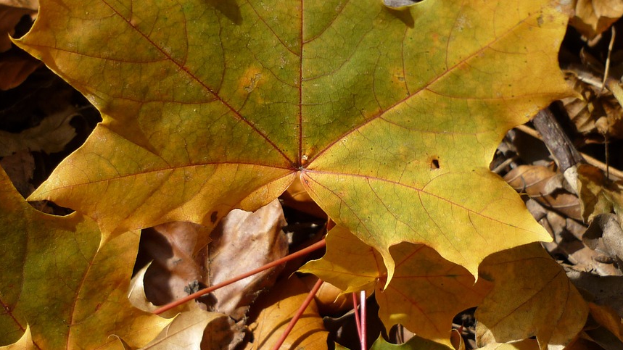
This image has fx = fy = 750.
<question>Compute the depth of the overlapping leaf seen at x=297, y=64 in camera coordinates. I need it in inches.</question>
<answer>That's 7.5 inches.</answer>
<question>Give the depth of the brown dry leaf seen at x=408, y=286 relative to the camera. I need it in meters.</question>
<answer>Its depth is about 0.205 meters.</answer>
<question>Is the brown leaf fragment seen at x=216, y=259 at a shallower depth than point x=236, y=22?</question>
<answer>Nope.</answer>
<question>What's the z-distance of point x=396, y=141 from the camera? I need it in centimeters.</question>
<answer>The camera is 18.9 centimeters from point x=396, y=141.</answer>
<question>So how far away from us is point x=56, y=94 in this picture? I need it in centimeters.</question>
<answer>25.0 centimeters or so.</answer>
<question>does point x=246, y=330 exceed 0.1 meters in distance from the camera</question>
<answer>Yep.</answer>
